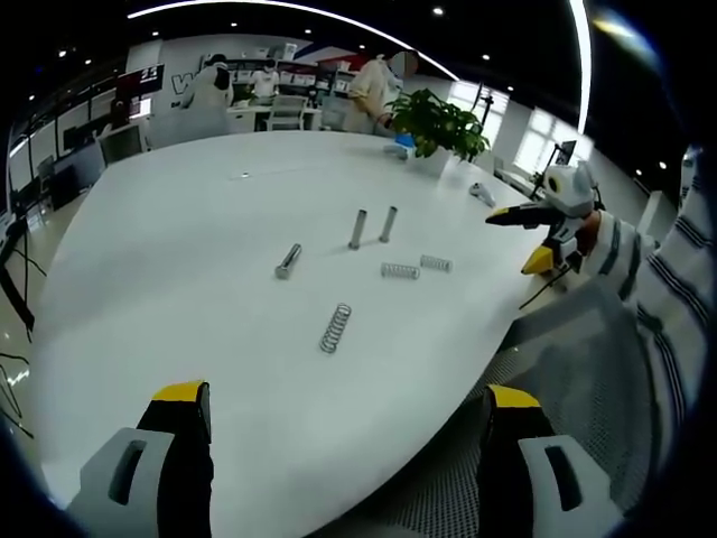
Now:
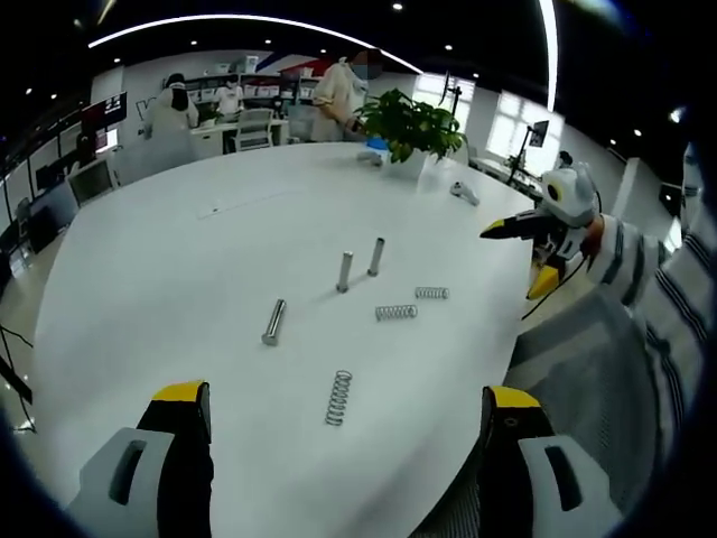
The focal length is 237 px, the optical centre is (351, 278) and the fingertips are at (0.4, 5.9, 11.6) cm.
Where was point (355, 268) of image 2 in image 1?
[368, 231]
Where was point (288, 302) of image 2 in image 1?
[303, 247]
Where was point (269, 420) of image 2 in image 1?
[267, 340]
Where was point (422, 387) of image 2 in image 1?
[416, 336]
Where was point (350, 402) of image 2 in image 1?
[345, 334]
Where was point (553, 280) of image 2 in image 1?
[548, 259]
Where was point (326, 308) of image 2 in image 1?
[336, 260]
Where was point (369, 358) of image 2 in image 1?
[370, 303]
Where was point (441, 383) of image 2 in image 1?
[435, 338]
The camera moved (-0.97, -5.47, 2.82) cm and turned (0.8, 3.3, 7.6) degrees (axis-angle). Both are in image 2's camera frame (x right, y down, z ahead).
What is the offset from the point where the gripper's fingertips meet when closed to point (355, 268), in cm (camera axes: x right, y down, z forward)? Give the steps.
Same point in image 1: (368, 231)
Lens distortion: small
With the camera's turn undone = (368, 231) rotated by (-0.8, -3.3, -7.6) degrees = (348, 234)
Shift in y = 234 - 268 = -34 px
Pixels from centre = 234 - 278 = -44 px
Depth = (focal length * move down - pixels from centre * move ahead) / shift = (237 * (-5.47) - (-44) * 2.82) / (-34) = (-1296.39 - (-124.08)) / (-34) = -1172.31 / (-34) = 34.5 cm
Right of the camera = (x - centre x) * depth / focal length = (355 - 351) * 34.5 / 237 = 0.6 cm
Down from the camera = (y - centre y) * depth / focal length = (268 - 278) * 34.5 / 237 = -1.5 cm
Offset = (right, down, depth) - fingertips = (0.6, -1.5, 34.5) - (0.4, 5.9, 11.6) = (0.2, -7.4, 22.9) cm
Between the fingers? no
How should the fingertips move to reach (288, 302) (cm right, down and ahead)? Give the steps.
Same point in image 1: (303, 247)
Lens distortion: small
With the camera's turn undone = (303, 247) rotated by (-0.8, -3.3, -7.6) degrees = (285, 258)
Shift in y = 258 - 302 = -44 px
Pixels from centre = 258 - 278 = -20 px
Depth = (focal length * move down - pixels from centre * move ahead) / shift = (237 * (-5.47) - (-20) * 2.82) / (-44) = (-1296.39 - (-56.4)) / (-44) = -1239.99 / (-44) = 28.2 cm
Right of the camera: about -7.7 cm
Down from the camera: about 2.9 cm
Offset = (right, down, depth) - fingertips = (-7.7, 2.9, 28.2) - (0.4, 5.9, 11.6) = (-8.1, -3.0, 16.6) cm
Between the fingers? no
